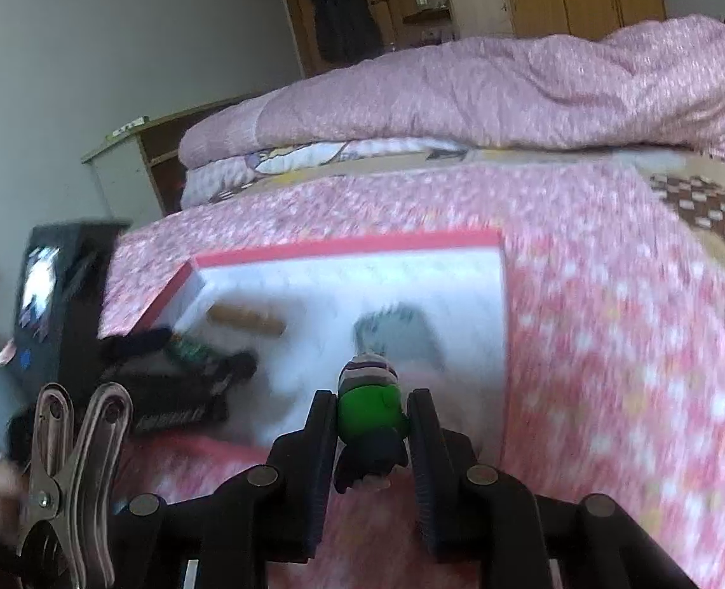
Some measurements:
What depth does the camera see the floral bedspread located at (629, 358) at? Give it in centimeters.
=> 17.4 centimeters
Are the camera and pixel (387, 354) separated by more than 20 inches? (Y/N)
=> N
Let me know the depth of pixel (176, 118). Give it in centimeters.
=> 143.3 centimeters
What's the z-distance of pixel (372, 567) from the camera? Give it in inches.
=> 5.7 inches
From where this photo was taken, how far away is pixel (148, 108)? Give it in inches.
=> 66.1 inches
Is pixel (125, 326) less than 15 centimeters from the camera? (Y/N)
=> N
